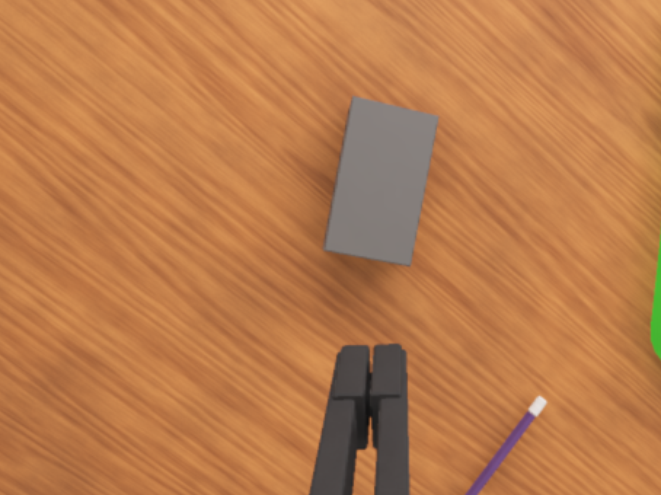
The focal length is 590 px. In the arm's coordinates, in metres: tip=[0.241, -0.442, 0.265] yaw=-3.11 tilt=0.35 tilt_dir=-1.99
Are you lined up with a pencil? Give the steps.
Pencil: at (497, 459)
Going straight down, the gripper lands at: (336, 291)
Error right in the picture: about 0.100 m
Error up in the picture: about -0.115 m
Picture right, in the arm's axes = (cos(yaw), sin(yaw)) = (cos(-3.11), sin(-3.11)) = (-1.000, -0.032)
Picture up, in the arm's axes = (-sin(yaw), cos(yaw)) = (0.032, -1.000)
Move = error right * picture right + error up * picture up = 0.100 * (-1.000, -0.032) + (-0.115) * (0.032, -1.000) = (-0.104, 0.112) m
Target = tip + move = (0.241, -0.442) + (-0.104, 0.112) = (0.137, -0.330) m
Length of the move = sqrt((-0.104)^2 + 0.112^2) = 0.153 m
Lined up (within 0.02 m)? 0.153 >= 0.02, so no
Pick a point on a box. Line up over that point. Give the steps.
Box: at (380, 182)
Going straight down, the gripper lands at: (336, 291)
Error right in the picture: about 0.025 m
Error up in the picture: about 0.063 m
Picture right, in the arm's axes = (cos(yaw), sin(yaw)) = (cos(-3.11), sin(-3.11)) = (-1.000, -0.032)
Picture up, in the arm's axes = (-sin(yaw), cos(yaw)) = (0.032, -1.000)
Move = error right * picture right + error up * picture up = 0.025 * (-1.000, -0.032) + 0.063 * (0.032, -1.000) = (-0.023, -0.064) m
Target = tip + move = (0.241, -0.442) + (-0.023, -0.064) = (0.218, -0.506) m
Length of the move = sqrt((-0.023)^2 + (-0.064)^2) = 0.068 m
Lined up already (within 0.02 m)? 0.068 >= 0.02, so no
